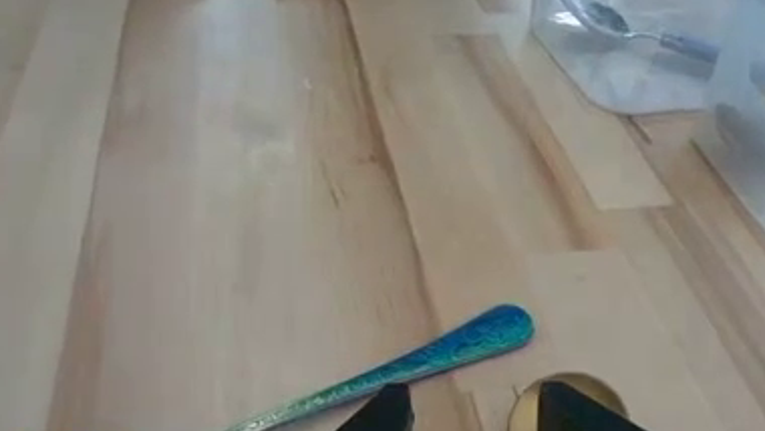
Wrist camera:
Centering the claw on the gold spoon means moving it 0.9 inches right and 2.6 inches down.
The gripper's remaining advance to be level with the gold spoon is 4.1 inches.
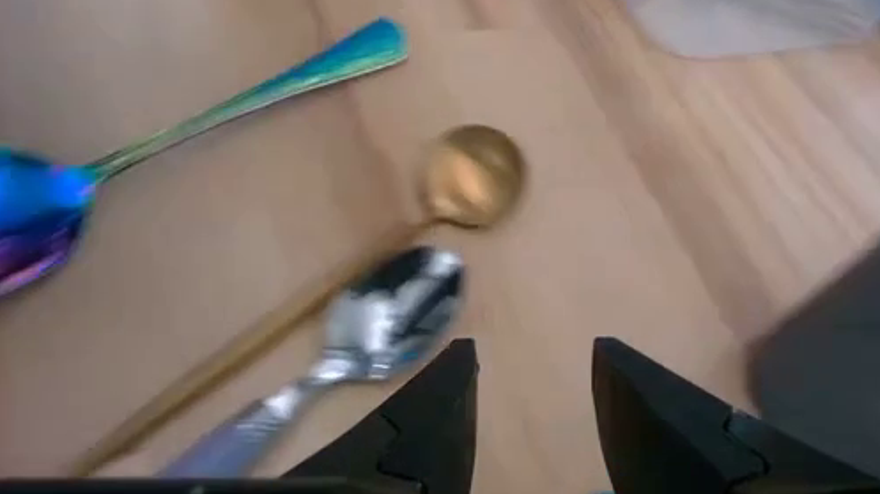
Centering the claw on the teal handle at 372,50 means moving it 2.5 inches left and 2.1 inches up.
The gripper's remaining advance to be level with the gold spoon at 475,174 is 4.8 inches.
